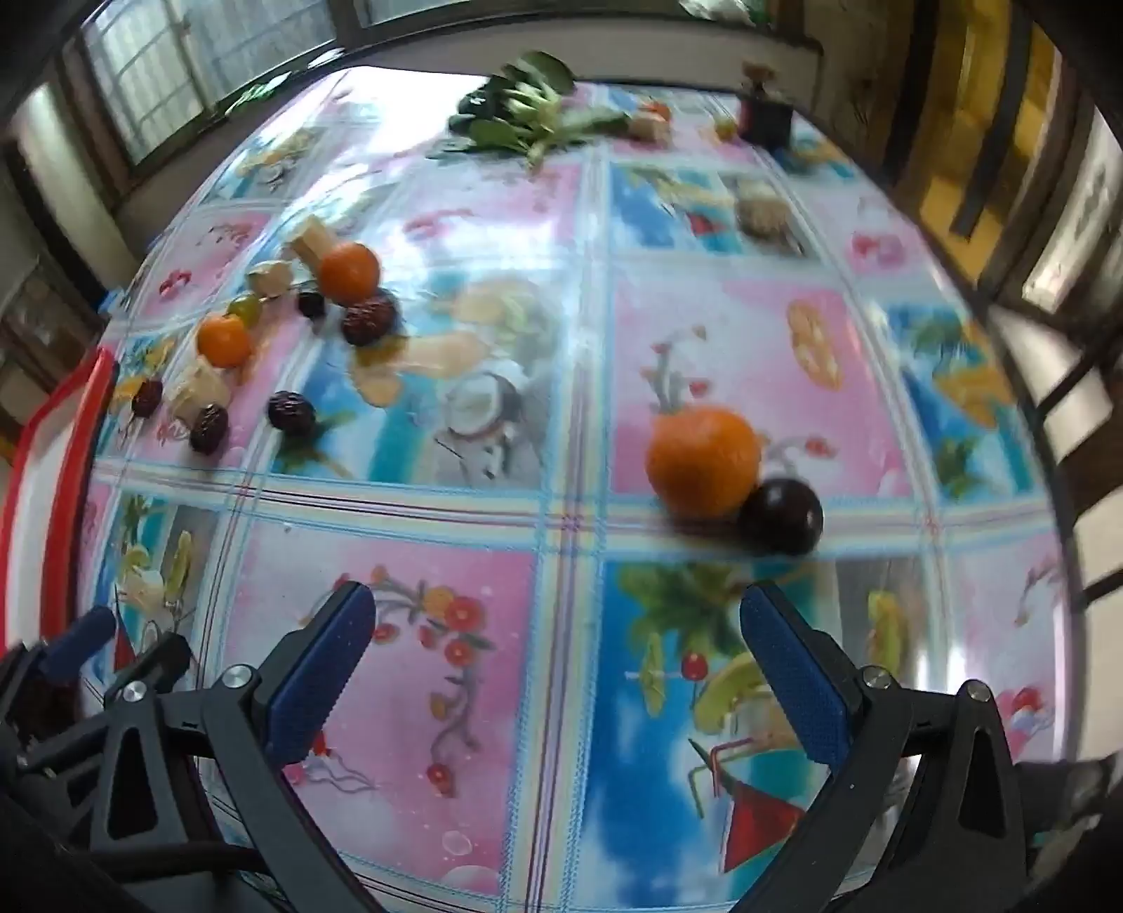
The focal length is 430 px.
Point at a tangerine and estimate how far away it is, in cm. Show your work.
Location: (703, 451)
Edge pixels: (703, 405), (703, 518)
Apparent span = 518 - 405 = 113 px
Actual span ≈ 3.5 cm
Depth = focal length · actual span / apparent span = 430 · 3.5 / 113 = 13.3 cm
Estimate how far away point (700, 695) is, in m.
0.114
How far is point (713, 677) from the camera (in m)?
0.116
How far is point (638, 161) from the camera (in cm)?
27.2
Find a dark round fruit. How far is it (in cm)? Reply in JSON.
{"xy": [781, 515], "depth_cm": 11.9}
